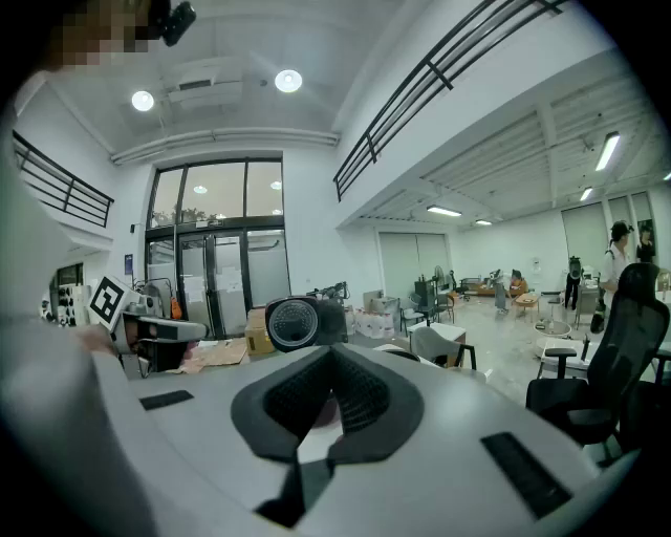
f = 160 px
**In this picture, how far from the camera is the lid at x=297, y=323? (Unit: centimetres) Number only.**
72.9

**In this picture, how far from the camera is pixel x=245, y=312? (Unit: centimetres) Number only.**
317.6

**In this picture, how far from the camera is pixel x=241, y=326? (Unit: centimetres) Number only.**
313.0

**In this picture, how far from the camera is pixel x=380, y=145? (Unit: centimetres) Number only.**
213.5

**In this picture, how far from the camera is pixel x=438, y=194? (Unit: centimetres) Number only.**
228.6

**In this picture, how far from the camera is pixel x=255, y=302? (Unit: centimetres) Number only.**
326.3

